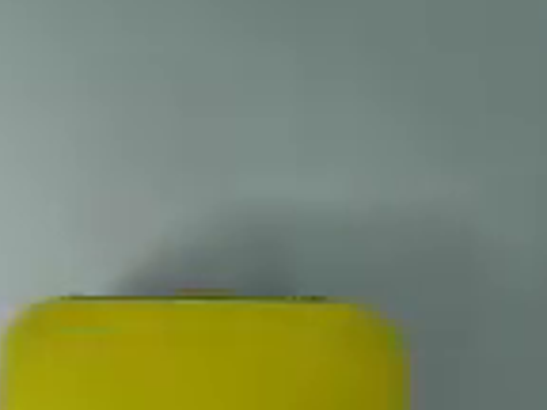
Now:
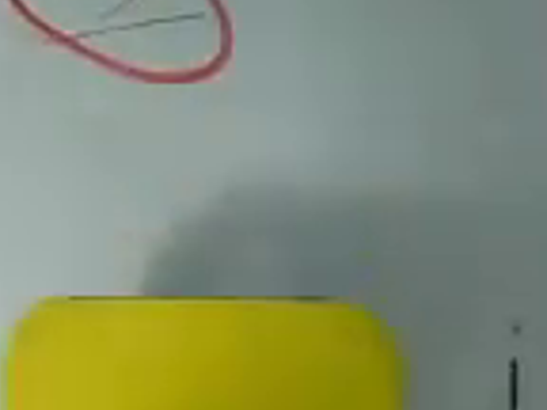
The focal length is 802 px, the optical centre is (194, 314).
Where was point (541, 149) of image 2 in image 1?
hidden
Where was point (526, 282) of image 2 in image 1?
out of view
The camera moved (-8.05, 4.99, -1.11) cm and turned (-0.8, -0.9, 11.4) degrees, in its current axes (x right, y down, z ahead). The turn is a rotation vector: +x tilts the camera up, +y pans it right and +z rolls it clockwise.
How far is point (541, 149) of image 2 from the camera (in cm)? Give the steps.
Match in image 1: hidden, so can't triangulate
Depth by eye ≈ 14.6 cm
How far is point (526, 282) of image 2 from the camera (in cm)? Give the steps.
Match in image 1: out of view, so can't triangulate
Depth by eye ≈ 14.7 cm
